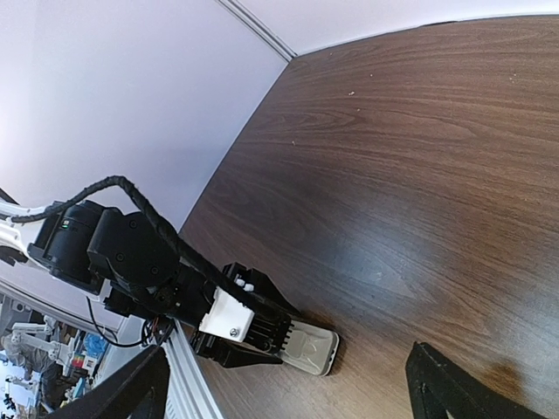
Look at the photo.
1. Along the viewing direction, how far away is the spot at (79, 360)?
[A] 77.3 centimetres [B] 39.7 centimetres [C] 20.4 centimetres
A
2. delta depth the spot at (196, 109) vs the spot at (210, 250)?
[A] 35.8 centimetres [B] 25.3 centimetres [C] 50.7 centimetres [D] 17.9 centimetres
D
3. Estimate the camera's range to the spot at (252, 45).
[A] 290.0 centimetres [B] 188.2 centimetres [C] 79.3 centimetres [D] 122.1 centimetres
C
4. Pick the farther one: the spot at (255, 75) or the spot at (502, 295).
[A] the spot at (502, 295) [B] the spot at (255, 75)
B
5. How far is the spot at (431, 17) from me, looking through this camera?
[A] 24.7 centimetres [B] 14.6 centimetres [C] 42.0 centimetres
C
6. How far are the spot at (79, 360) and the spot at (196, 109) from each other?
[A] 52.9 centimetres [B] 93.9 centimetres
B
